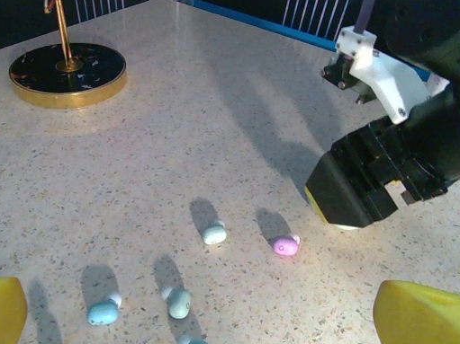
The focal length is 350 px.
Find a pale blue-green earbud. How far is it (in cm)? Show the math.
Pixel: (104, 313)
Edge pixels: (100, 303), (112, 322)
Span in the image = √((112 − 100)² + (322 − 303)²) = 22 px
Physical span ≈ 1.5 cm
Depth = focal length × physical span / span in the image = 350 × 1.5 / 22 = 23.9 cm
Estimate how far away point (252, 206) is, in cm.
33.8
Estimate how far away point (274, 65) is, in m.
0.563
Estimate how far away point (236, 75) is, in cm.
52.8
